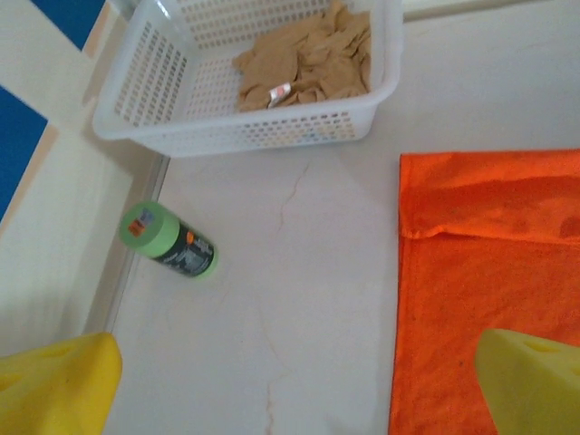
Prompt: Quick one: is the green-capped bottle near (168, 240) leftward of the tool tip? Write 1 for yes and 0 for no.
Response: 1

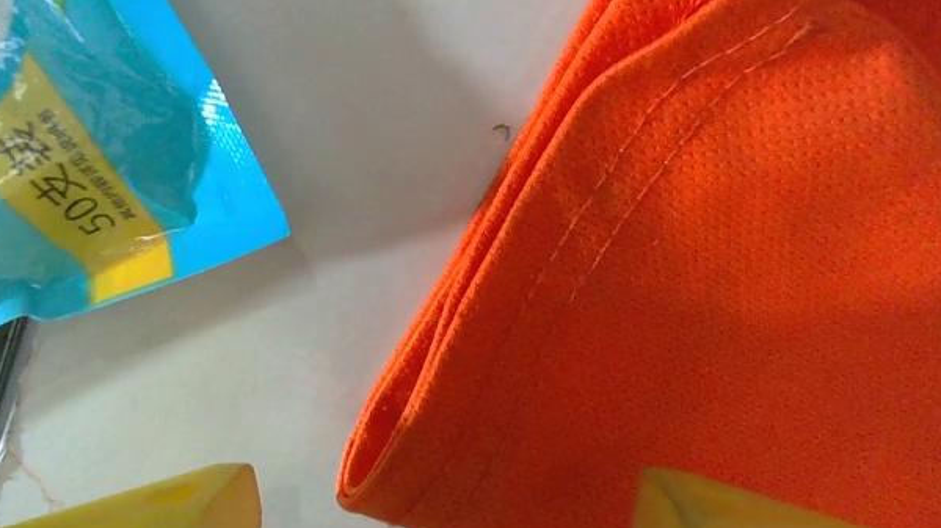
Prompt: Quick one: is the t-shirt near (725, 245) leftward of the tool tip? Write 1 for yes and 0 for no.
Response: 0

